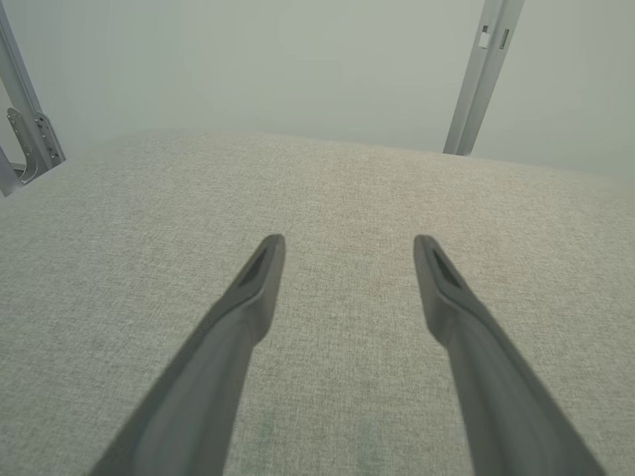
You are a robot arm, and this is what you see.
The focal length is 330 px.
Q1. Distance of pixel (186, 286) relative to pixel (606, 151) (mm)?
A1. 900

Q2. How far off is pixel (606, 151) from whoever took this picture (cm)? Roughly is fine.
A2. 66

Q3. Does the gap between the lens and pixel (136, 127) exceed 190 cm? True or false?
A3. False.

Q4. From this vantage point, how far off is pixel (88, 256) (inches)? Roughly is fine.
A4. 9

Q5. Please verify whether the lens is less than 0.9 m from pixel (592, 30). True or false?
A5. True.

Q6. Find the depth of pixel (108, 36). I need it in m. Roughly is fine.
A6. 0.65

